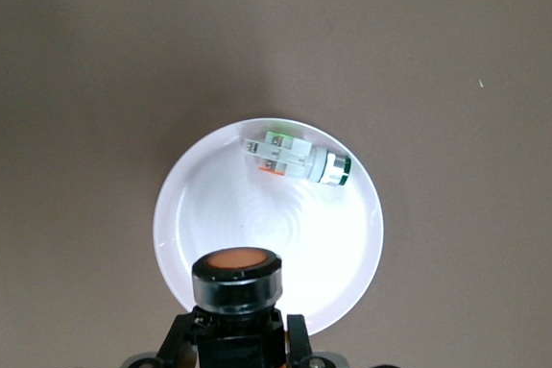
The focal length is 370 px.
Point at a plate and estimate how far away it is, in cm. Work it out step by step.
Location: (218, 202)
Opposite edges: (158, 199), (382, 242)
Apparent span = √((382 − 158)² + (242 − 199)²) = 228 px
Physical span ≈ 18.5 cm
Distance = focal length × physical span ÷ apparent span = 370 × 18.5 ÷ 228 = 30.0 cm
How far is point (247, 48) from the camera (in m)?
0.30
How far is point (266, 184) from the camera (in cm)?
30.8
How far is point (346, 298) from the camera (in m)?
0.31
